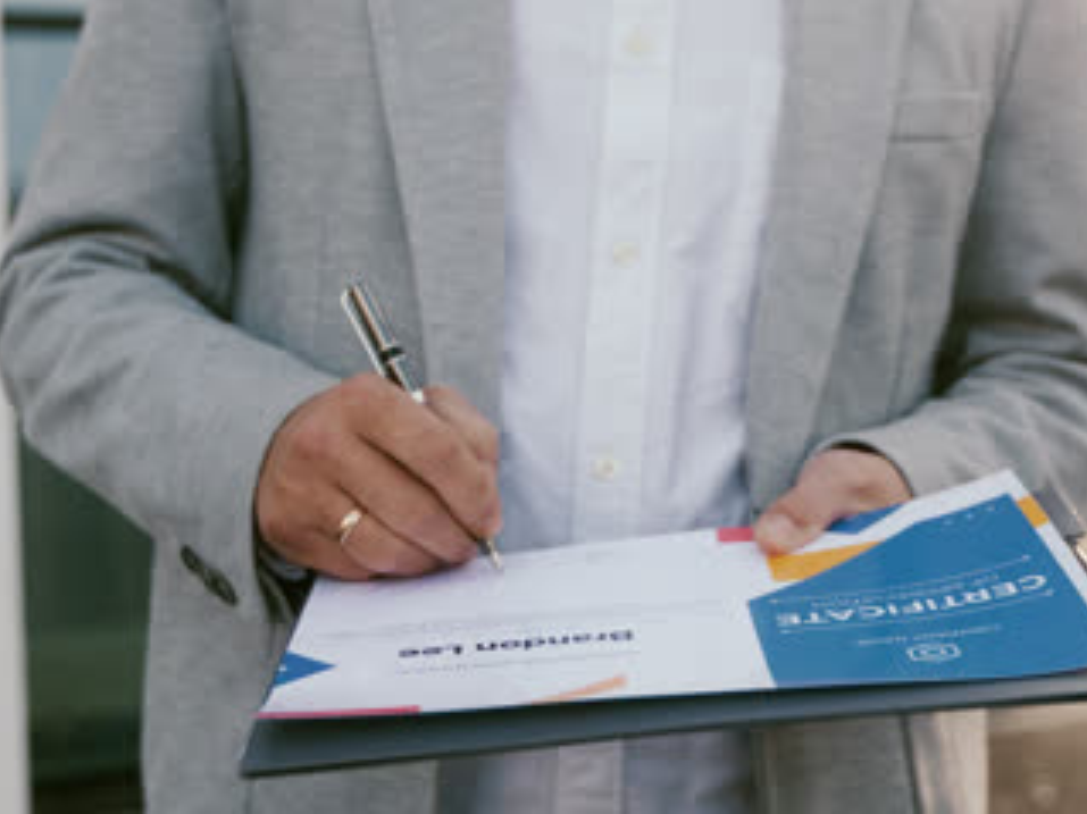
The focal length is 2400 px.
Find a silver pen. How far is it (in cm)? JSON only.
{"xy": [393, 362], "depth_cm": 87.3}
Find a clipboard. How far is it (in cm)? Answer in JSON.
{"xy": [707, 713], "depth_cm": 77.5}
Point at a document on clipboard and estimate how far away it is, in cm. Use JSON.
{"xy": [717, 618], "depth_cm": 83.0}
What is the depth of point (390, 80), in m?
0.927
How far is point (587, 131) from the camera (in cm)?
96.7
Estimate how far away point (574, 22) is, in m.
0.968
